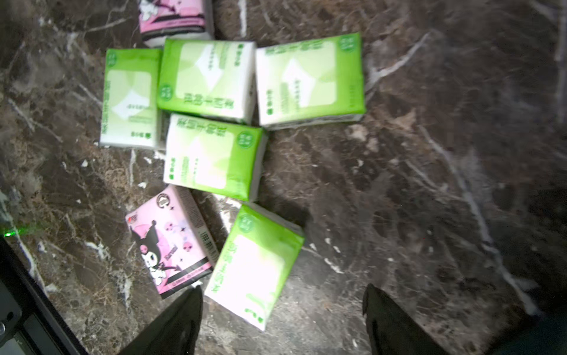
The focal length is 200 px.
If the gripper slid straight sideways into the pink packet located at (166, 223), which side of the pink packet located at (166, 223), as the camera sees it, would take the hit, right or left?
Right.
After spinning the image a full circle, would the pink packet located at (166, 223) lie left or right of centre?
Left.
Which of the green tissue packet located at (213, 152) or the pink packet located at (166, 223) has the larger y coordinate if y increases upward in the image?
The green tissue packet.
